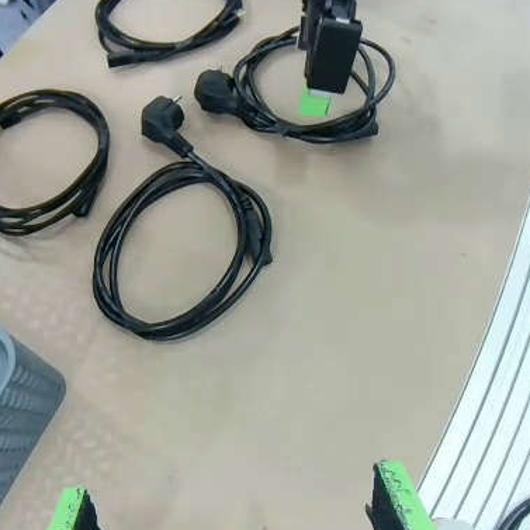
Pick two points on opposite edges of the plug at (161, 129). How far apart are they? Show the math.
True size ≈ 3.8 cm
Edge pixels: (142, 134), (182, 124)
Size in pixels = √((182 − 142)² + (134 − 124)²) = 41 px
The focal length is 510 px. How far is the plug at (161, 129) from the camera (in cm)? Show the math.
Depth = focal length × true size ÷ size in pixels = 510 × 3.8 ÷ 41 = 47.3 cm
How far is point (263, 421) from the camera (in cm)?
40.6
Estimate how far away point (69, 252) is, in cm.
44.1
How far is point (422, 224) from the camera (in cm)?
44.4
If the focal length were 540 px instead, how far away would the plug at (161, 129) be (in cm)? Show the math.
Depth = focal length × true size ÷ size in pixels = 540 × 3.8 ÷ 41 = 50.0 cm
